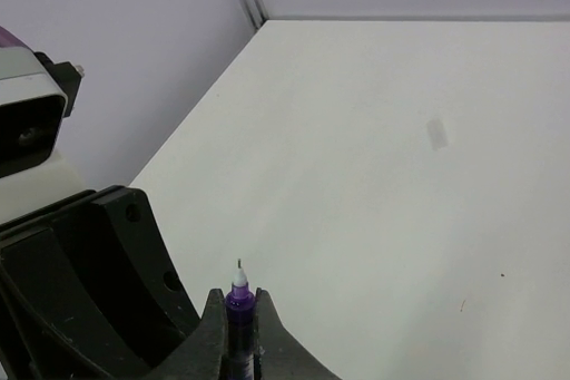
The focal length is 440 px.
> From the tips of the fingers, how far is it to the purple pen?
0.9 inches.
